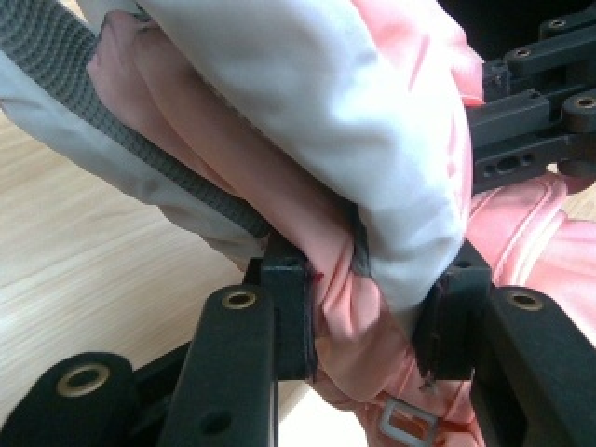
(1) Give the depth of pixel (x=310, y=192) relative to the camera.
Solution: 8.0 centimetres
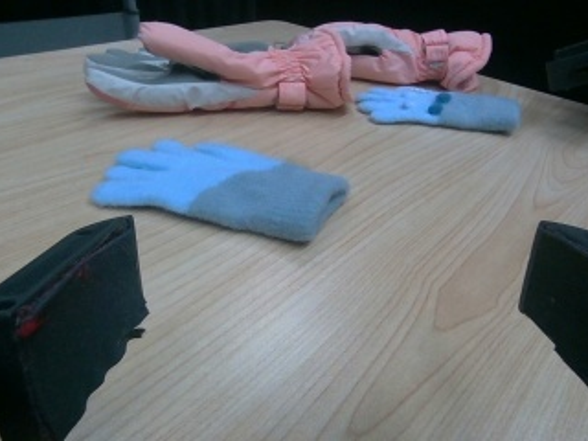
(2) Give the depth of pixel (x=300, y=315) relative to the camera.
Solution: 16.2 centimetres
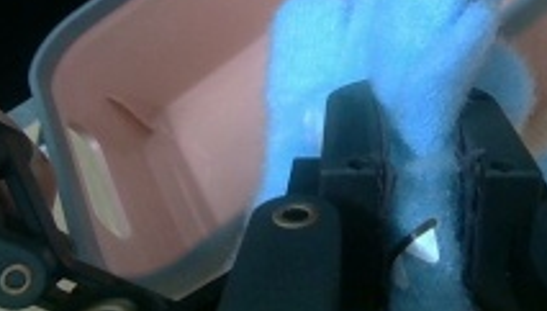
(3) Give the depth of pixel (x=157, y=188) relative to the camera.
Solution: 34.1 centimetres
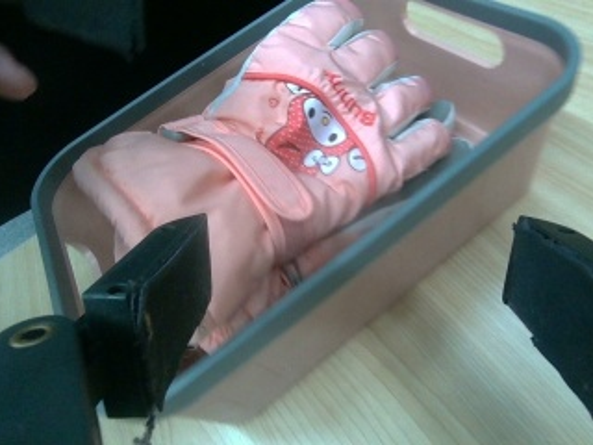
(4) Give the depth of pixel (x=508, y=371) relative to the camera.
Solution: 19.0 centimetres
